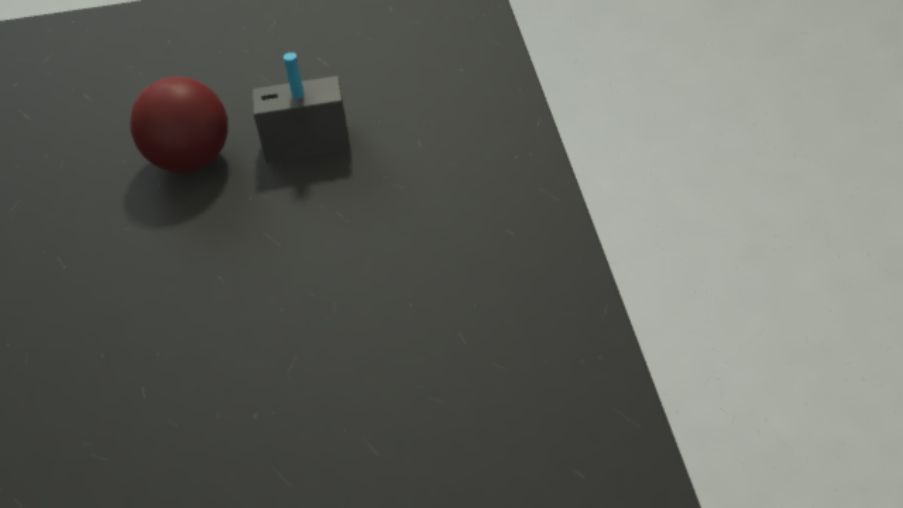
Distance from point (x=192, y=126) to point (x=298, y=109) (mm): 73
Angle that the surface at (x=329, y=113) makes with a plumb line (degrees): 0
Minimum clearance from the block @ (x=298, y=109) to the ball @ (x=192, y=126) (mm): 21
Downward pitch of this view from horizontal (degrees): 45
